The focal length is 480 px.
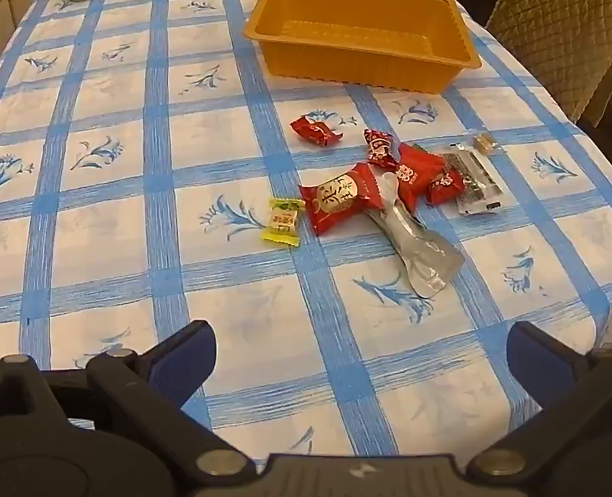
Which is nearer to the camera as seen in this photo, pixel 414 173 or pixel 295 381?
pixel 295 381

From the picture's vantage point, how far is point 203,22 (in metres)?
0.640

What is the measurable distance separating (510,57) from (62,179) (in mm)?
634

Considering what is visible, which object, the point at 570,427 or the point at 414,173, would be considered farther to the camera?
the point at 414,173

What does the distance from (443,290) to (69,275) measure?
0.313 meters

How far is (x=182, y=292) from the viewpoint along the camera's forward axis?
0.368 metres

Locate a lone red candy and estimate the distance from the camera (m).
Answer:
[315,129], 0.466 m

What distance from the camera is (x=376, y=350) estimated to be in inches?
13.60

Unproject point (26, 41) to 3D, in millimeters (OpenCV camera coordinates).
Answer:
(-453, -310, 607)

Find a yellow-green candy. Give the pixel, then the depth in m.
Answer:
(283, 220), 0.403 m

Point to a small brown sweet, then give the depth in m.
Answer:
[486, 143], 0.484 m

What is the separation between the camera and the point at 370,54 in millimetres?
502

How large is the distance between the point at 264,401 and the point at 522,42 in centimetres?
113.6

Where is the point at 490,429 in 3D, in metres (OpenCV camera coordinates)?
(0.129, 0.134, 0.309)

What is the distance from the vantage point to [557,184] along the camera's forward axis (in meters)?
0.469

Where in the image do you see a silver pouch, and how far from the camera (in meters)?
(419, 247), 0.381 meters

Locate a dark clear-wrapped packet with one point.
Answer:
(473, 180)

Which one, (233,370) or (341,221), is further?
(341,221)

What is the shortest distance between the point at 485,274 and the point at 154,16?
0.606m

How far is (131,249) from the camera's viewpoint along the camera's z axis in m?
0.388

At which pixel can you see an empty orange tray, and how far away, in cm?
(362, 53), 50.1 cm

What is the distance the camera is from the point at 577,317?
367 mm

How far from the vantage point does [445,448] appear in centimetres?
30.0
